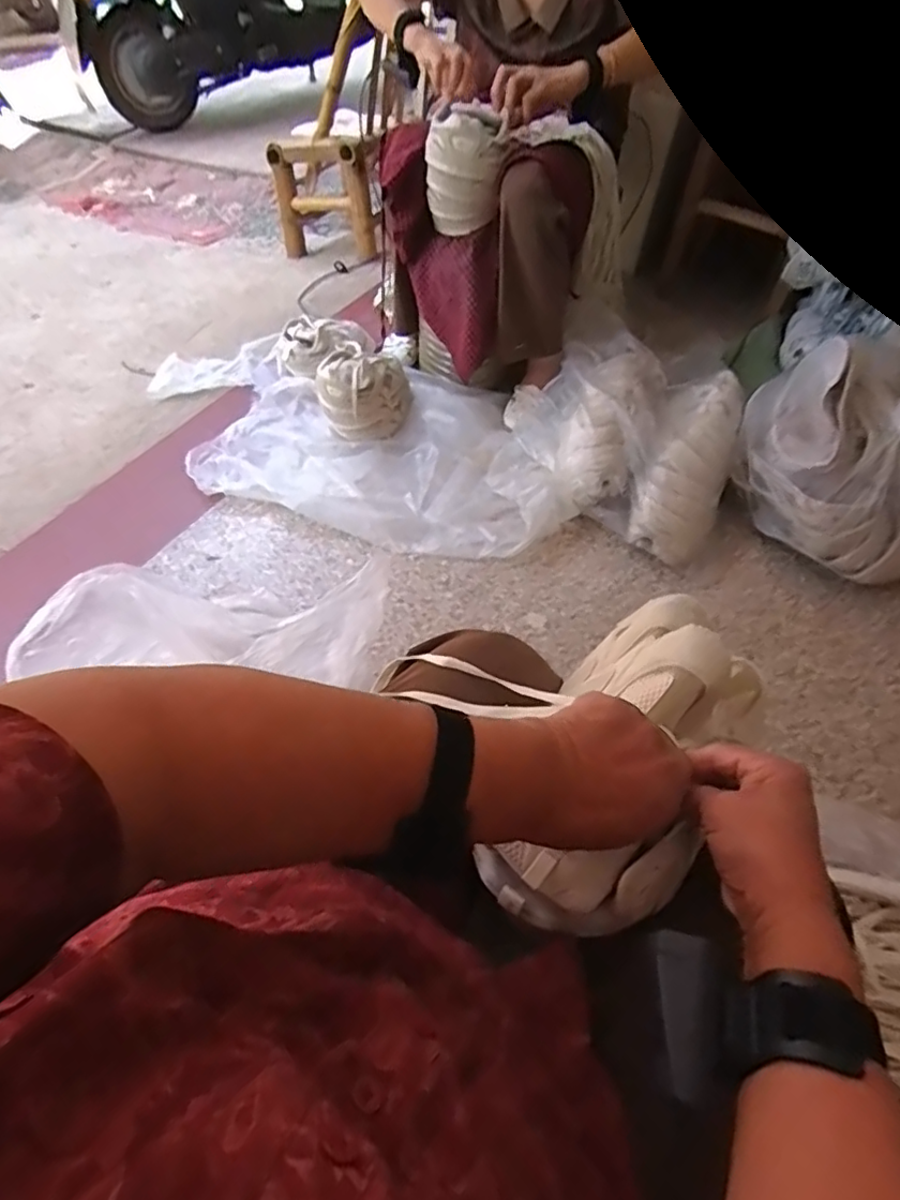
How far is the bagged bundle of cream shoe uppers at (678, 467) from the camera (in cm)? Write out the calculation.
Endpoints: (726, 368), (666, 565)
Physical size ≈ 37.2 cm
Size in pixels = √((726 - 666)² + (565 - 368)²) = 206 px
Focal length ≈ 620 px
Depth = focal length · physical size / size in pixels = 620 · 37.2 / 206 = 112.0 cm
